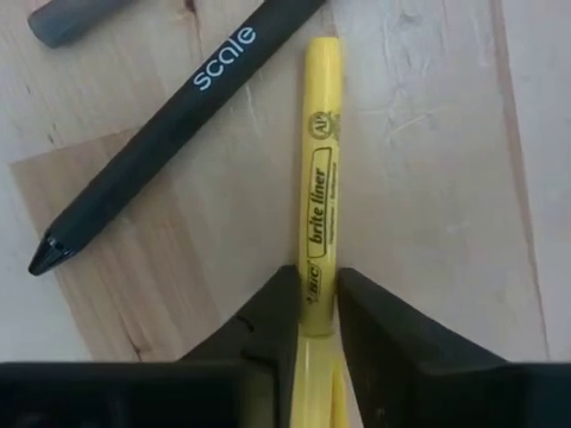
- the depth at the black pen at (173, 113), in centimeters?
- Around 8.2 centimeters.
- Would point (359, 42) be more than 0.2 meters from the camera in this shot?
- no
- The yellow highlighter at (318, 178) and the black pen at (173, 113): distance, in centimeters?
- Straight line: 3.4 centimeters.
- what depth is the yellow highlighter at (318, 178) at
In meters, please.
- 0.087 meters, roughly.
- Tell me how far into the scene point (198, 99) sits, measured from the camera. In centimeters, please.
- I'd say 8.2 centimeters.
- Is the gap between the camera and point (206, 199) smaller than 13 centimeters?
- yes
